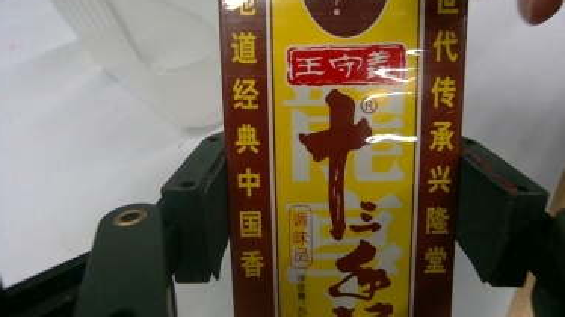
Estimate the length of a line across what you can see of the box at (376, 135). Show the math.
Physical span ≈ 5.9 cm
Endpoints: (225, 135), (460, 135)
Span in pixels = 460 - 225 = 235 px
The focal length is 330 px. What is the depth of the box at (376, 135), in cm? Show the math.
Depth = focal length · physical span / span in pixels = 330 · 5.9 / 235 = 8.3 cm
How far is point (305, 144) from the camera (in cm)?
8.4
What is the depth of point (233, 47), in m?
0.080
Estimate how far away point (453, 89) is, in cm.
8.2
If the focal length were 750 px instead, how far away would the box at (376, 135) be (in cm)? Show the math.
Depth = focal length · physical span / span in pixels = 750 · 5.9 / 235 = 18.8 cm
